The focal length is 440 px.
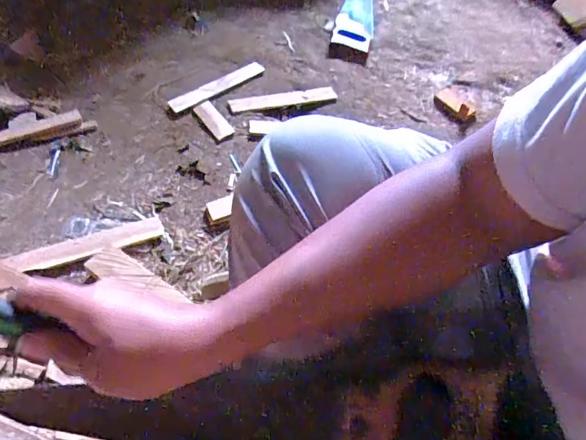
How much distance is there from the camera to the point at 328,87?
2.903 ft

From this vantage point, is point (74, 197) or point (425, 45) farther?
point (425, 45)

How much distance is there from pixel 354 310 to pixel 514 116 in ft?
0.622

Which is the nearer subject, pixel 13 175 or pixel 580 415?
pixel 580 415

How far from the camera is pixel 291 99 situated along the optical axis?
2.830 ft

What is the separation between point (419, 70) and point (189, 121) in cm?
51.0

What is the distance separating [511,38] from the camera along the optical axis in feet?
3.515

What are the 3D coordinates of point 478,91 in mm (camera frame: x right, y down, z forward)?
(383, -269, 948)

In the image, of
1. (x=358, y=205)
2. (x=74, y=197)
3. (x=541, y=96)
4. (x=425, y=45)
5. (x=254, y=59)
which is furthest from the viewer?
(x=425, y=45)

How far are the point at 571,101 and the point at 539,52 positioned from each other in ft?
3.022

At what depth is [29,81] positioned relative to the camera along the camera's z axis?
820 millimetres

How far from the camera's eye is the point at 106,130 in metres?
0.775

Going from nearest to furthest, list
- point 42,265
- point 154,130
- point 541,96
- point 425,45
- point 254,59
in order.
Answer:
point 541,96 → point 42,265 → point 154,130 → point 254,59 → point 425,45

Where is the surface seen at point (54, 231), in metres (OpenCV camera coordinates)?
(-0.358, 0.017, 0.642)

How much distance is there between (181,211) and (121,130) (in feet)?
0.679

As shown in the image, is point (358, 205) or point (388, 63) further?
point (388, 63)

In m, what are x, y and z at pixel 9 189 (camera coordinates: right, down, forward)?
(-0.449, -0.049, 0.672)

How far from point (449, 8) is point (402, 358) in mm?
1019

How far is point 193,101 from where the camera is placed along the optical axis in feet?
2.717

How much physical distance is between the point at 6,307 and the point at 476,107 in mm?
880

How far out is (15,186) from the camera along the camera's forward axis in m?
0.677

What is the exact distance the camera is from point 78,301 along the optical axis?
0.294 metres

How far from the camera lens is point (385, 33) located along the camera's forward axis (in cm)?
102.6
